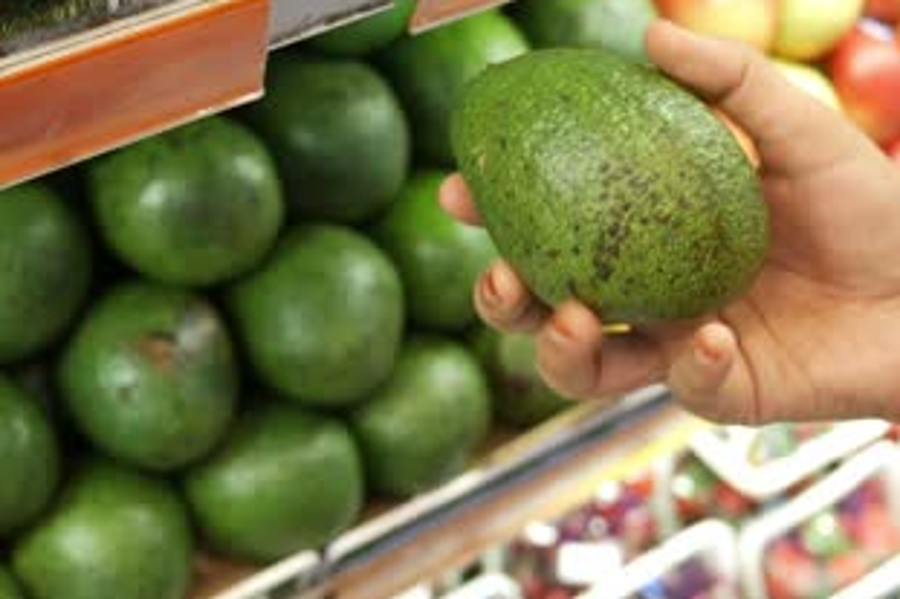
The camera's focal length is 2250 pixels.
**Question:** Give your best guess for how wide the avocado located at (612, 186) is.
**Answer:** 0.077 m.

